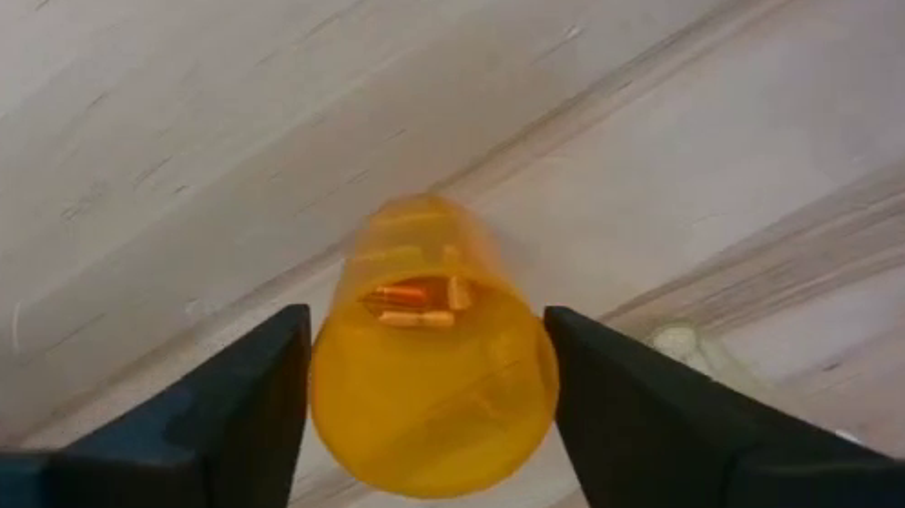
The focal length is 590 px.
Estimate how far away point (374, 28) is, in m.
0.143
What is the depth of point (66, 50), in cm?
14.7
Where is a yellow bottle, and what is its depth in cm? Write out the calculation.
Position in the image: (436, 374)
Endpoints: (315, 422), (519, 295)
Size in pixels = √((519 - 315)² + (422 - 295)²) = 240 px
Actual size ≈ 4.5 cm
Depth = focal length · actual size / size in pixels = 590 · 4.5 / 240 = 11.1 cm
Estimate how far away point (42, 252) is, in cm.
16.2
